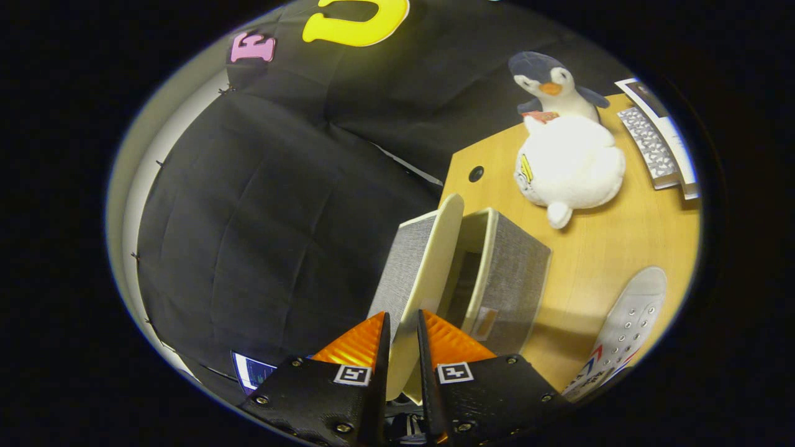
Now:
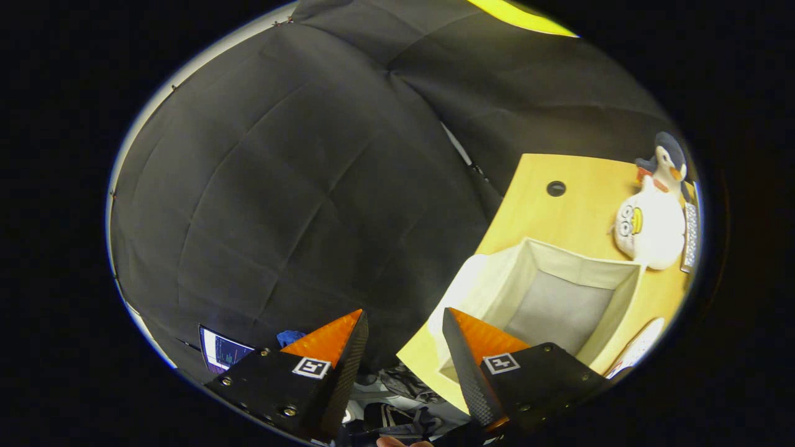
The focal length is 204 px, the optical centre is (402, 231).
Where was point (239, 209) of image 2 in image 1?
[247, 258]
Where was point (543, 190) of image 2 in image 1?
[466, 180]
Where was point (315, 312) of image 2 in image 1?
[327, 336]
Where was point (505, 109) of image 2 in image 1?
[417, 124]
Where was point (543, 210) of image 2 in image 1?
[468, 197]
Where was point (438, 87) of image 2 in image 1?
[365, 126]
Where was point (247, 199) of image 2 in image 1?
[251, 250]
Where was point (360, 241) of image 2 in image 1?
[348, 268]
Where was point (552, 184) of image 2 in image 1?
[474, 171]
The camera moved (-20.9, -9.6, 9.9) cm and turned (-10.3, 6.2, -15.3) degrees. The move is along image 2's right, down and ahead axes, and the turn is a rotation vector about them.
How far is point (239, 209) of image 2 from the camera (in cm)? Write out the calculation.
Match in image 1: (247, 258)
Lens distortion: too large to triangulate
Estimated depth ≈ 56.0 cm
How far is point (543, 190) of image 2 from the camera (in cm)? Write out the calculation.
Match in image 1: (466, 180)
Lens distortion: too large to triangulate
Estimated depth ≈ 46.6 cm
